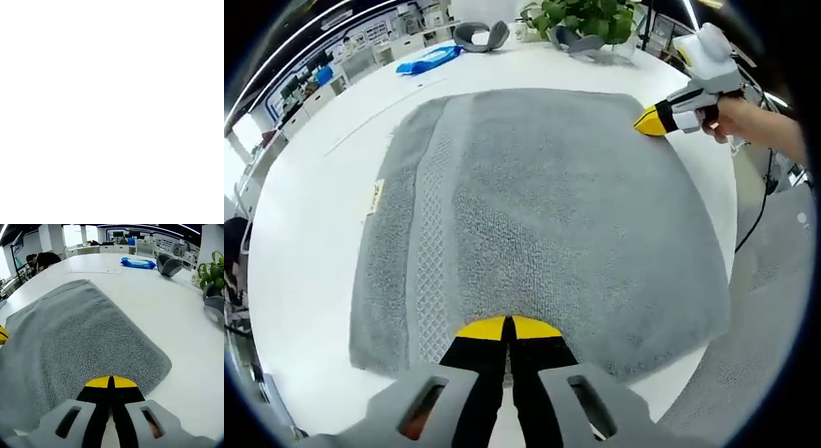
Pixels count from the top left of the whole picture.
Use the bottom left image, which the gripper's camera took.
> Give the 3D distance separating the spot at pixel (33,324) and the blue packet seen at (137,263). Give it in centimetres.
Approximately 49.2 cm
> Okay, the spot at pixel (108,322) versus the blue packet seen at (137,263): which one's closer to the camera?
The spot at pixel (108,322)
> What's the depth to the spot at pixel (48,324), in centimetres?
Approximately 17.4 cm
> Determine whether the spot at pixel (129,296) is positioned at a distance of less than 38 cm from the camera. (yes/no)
Yes
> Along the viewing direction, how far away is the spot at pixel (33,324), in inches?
Approximately 7.0 in
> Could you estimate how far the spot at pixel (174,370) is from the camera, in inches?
Approximately 4.9 in
